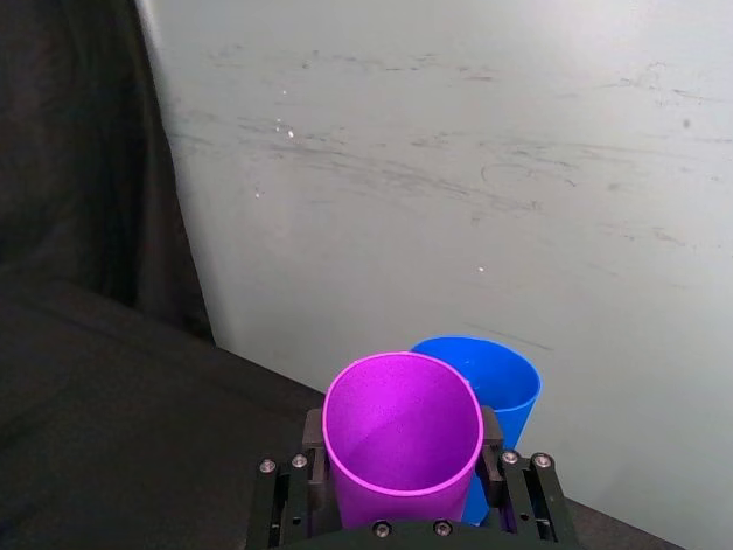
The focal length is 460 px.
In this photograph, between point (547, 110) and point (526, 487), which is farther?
point (547, 110)

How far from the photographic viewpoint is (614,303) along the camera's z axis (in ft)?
1.749

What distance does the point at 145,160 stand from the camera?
79.9cm

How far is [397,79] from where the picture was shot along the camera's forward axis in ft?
1.869

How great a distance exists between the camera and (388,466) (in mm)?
179

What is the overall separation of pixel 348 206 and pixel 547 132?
0.300 meters

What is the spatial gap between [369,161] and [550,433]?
467mm

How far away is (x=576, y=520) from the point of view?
13.36 inches

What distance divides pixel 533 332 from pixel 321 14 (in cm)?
49.8

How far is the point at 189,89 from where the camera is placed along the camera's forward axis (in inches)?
30.54

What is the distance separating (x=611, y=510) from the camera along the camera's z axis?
658 mm

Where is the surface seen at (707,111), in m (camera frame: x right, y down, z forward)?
(0.314, -0.150, 0.418)

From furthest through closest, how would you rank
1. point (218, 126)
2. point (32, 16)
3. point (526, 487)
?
point (218, 126) → point (32, 16) → point (526, 487)

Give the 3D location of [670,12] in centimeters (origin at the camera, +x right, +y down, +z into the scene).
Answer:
(27.0, -23.4, 40.5)

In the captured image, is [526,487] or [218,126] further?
[218,126]

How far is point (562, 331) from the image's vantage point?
58.4 cm

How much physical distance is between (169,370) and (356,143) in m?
0.378

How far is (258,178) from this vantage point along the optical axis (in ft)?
2.533

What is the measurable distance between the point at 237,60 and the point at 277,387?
20.02 inches

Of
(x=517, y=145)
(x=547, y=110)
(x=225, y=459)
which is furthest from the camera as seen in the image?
(x=517, y=145)

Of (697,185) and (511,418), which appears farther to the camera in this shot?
(697,185)

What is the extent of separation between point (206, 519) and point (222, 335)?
2.391 feet

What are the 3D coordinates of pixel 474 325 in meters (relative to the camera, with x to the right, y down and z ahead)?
(0.153, 0.071, 0.653)
